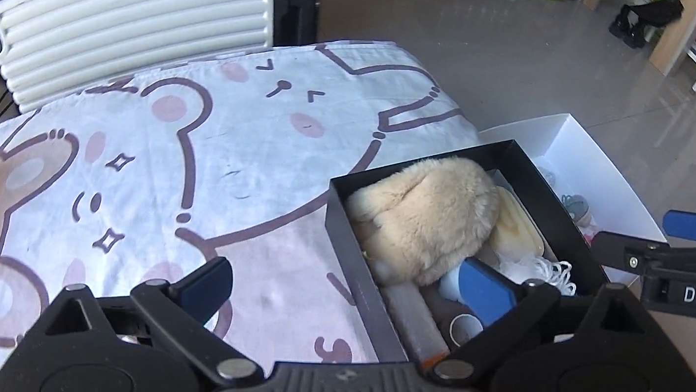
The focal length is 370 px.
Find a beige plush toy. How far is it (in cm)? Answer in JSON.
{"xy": [426, 217], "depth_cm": 26.9}
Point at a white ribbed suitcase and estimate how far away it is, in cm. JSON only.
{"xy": [125, 1], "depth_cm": 36.5}
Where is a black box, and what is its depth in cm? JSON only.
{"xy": [503, 157], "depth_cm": 36.3}
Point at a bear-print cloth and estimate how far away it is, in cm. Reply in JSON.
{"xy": [155, 173], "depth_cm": 35.6}
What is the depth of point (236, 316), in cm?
27.7
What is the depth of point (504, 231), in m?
0.328
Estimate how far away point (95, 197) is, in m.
0.327
